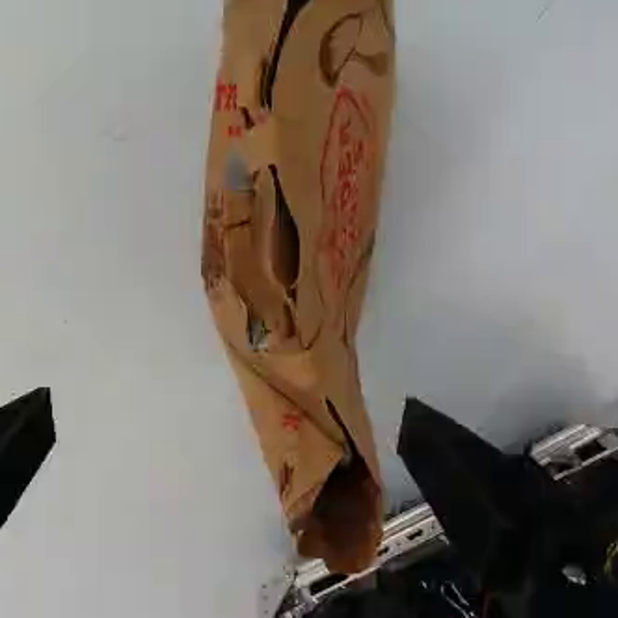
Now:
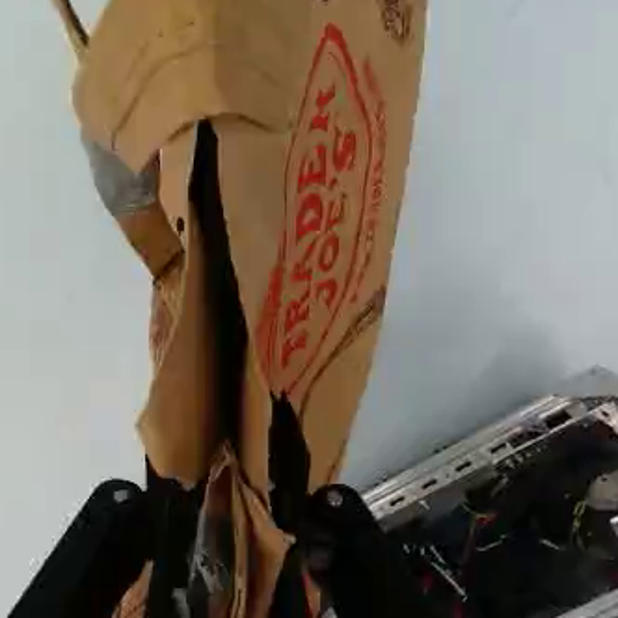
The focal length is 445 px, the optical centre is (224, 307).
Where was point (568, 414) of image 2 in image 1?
[601, 445]
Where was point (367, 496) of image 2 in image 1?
[388, 528]
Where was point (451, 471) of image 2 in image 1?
hidden
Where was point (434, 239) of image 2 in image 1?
[457, 256]
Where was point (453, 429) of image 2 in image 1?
hidden
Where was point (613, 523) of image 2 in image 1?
out of view
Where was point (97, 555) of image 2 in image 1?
on the gripper
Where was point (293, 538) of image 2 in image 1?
on the gripper
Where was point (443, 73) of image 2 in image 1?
[470, 77]
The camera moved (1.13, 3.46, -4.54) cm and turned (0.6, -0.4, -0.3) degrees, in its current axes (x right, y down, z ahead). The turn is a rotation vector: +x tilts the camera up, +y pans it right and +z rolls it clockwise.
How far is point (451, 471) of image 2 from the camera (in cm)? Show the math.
Match in image 1: hidden, so can't triangulate
Depth ≈ 59.0 cm
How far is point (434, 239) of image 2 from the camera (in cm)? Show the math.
Match in image 1: (457, 256)
Lens distortion: small
Without the rotation = (457, 256) rotated by (-0.6, 0.4, 0.3) degrees = (461, 262)
Disparity in x = 461 − 434 = 27 px
Pixels from centre = 461 − 224 = 237 px
Depth = (focal length × move right − pixels from centre × move ahead) / disparity = (445 × 1.13 − 237 × (-4.54)) / 27 = (502.85 − (-1075.98)) / 27 = 1578.83 / 27 = 58.5 cm
